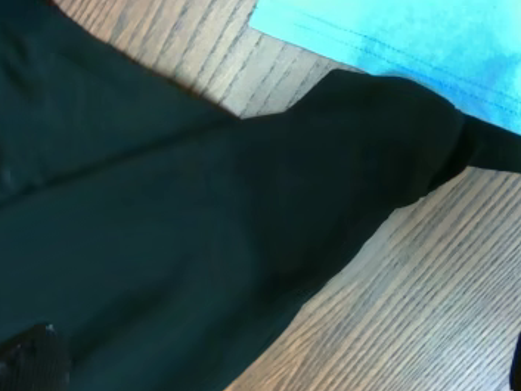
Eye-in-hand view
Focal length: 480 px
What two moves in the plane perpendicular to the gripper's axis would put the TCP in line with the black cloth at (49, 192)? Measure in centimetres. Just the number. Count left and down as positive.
[14, 5]

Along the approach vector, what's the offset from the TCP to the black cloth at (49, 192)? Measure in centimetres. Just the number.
17

